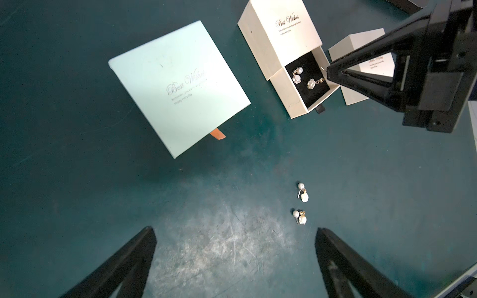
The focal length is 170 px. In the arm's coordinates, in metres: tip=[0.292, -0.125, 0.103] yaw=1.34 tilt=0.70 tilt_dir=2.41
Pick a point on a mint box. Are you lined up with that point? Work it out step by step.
Mint box: pixel (178, 87)
Where the gripper would land, going straight down: (205, 206)
Error right in the image ≈ -0.032 m
Error up in the image ≈ 0.103 m
Image right, in the arm's axes = (cos(yaw), sin(yaw)) = (cos(1.34), sin(1.34)) = (0.229, 0.973)
Image up, in the arm's axes = (-sin(yaw), cos(yaw)) = (-0.973, 0.229)
Move = error right × image right + error up × image up = -0.032 × (0.229, 0.973) + 0.103 × (-0.973, 0.229) = (-0.108, -0.008) m
Goal = tip + move = (0.292, -0.125) + (-0.108, -0.008) = (0.184, -0.133) m
Distance to move = √((-0.108)² + (-0.008)²) = 0.108 m
Lined up (within 0.02 m)? 0.108 ≥ 0.02, so no
